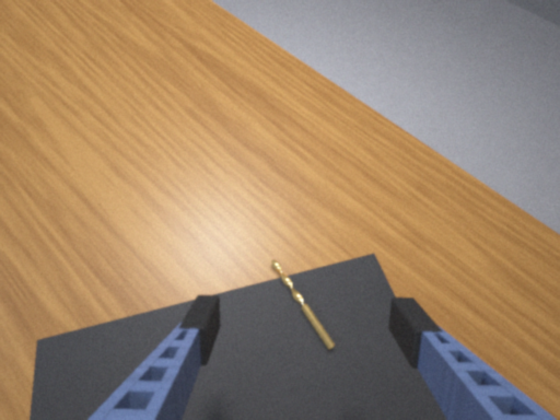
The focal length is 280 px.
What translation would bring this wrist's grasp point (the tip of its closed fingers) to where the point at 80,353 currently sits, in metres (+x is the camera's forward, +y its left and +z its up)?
(0.051, 0.129, -0.043)

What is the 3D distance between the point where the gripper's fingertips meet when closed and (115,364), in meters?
0.130

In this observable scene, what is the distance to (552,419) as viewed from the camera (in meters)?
0.062

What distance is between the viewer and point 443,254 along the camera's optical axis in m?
0.250

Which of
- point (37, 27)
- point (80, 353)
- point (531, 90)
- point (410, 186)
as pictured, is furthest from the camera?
point (531, 90)

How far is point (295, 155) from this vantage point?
0.927 feet

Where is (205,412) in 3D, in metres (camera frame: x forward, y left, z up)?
(0.163, 0.043, -0.117)

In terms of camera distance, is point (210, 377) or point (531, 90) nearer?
point (210, 377)

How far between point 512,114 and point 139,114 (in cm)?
239.6

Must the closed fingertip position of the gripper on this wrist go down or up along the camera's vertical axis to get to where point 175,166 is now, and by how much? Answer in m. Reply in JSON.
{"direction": "up", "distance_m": 0.081}

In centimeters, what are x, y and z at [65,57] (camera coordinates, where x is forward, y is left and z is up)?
(30.1, 22.9, 16.3)

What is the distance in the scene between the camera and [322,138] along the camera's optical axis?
11.91 inches

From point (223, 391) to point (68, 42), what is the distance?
0.387m

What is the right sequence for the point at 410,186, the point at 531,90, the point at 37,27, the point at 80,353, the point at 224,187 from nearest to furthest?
the point at 80,353 < the point at 224,187 < the point at 410,186 < the point at 37,27 < the point at 531,90

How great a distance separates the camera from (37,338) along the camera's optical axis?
169 mm

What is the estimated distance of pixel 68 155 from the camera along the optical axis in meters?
0.239

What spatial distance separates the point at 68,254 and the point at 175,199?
82mm

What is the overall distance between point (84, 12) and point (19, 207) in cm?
28.4

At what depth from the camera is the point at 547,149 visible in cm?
174.0

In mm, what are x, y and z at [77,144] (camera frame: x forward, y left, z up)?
(246, 177, 57)

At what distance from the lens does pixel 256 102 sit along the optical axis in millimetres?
315

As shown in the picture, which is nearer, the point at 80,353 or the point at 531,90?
the point at 80,353

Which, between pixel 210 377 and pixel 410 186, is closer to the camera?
pixel 210 377

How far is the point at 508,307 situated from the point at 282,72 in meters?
0.335

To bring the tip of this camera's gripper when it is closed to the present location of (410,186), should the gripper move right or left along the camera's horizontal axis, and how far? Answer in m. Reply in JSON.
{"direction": "right", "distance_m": 0.123}

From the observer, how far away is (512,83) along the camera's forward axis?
2.112 meters

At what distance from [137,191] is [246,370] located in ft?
0.525
